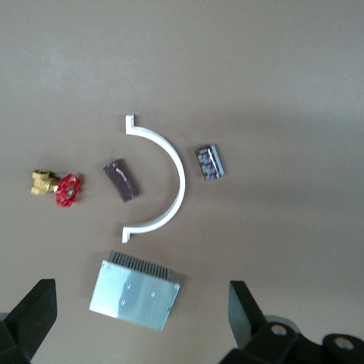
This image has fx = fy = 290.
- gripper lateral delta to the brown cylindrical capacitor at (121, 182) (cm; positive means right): -5
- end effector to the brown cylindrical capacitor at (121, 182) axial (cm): 28
